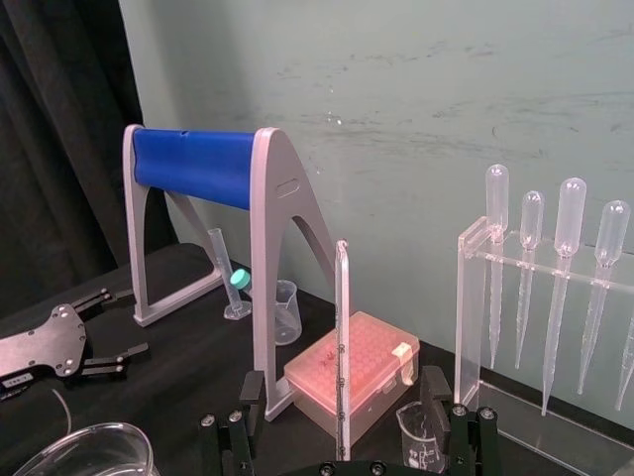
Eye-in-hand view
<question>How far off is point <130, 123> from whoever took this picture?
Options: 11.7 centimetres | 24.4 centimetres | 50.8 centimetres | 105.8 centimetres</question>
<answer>105.8 centimetres</answer>
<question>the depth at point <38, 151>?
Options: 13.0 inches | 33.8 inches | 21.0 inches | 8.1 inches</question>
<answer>33.8 inches</answer>
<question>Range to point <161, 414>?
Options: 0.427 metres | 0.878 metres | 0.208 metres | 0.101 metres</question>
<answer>0.427 metres</answer>
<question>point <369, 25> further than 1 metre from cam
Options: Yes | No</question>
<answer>No</answer>
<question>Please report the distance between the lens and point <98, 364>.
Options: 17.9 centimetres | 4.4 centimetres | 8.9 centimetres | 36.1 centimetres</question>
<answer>36.1 centimetres</answer>
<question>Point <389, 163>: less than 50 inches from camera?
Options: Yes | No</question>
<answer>Yes</answer>
